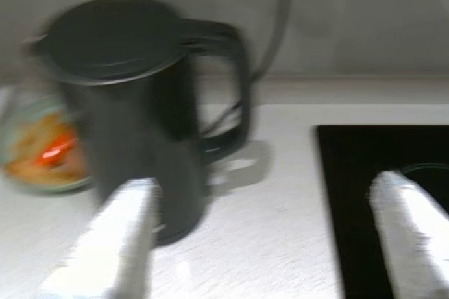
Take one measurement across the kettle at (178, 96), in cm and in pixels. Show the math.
Actual span ≈ 17.4 cm
Endpoints: (82, 144), (248, 63)
Apparent span = √((248 - 82)² + (144 - 63)²) = 185 px
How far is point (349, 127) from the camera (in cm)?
64.5
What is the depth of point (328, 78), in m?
0.663
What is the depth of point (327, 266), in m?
0.504
